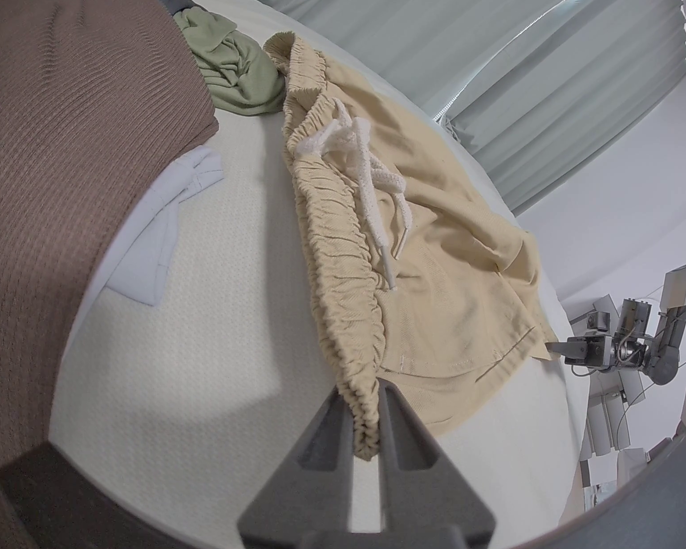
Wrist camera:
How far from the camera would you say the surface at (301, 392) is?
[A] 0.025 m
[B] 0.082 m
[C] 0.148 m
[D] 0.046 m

B

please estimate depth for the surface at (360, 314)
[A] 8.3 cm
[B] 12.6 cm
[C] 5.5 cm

A

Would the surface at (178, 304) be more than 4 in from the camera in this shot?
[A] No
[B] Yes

A

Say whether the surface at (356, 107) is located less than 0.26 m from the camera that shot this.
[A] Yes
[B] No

A

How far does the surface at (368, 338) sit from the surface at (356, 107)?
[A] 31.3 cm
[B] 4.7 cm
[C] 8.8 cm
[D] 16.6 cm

D

